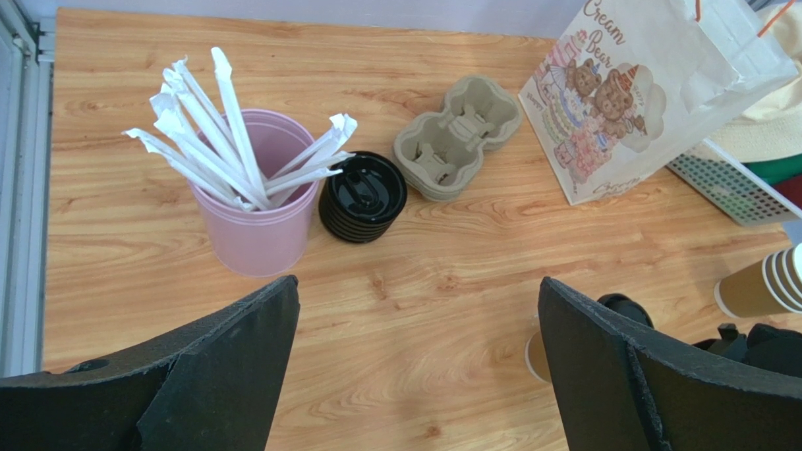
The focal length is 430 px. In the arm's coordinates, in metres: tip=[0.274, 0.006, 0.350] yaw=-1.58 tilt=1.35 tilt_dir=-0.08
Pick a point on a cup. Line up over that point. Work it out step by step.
Cup: at (532, 348)
Where the gripper would land: (329, 395)
Error right in the picture ≈ 0.232 m
Error up in the picture ≈ 0.058 m
Picture right, in the arm's axes = (cos(yaw), sin(yaw)) = (cos(-1.58), sin(-1.58)) = (-0.009, -1.000)
Picture up, in the arm's axes = (-sin(yaw), cos(yaw)) = (1.000, -0.009)
Move = error right × picture right + error up × picture up = 0.232 × (-0.009, -1.000) + 0.058 × (1.000, -0.009) = (0.056, -0.233) m
New position = tip + move = (0.274, 0.006) + (0.056, -0.233) = (0.330, -0.227) m
Length of the move = √(0.056² + (-0.233)²) = 0.240 m
Lined up to begin with (within 0.02 m)? 0.240 ≥ 0.02, so no
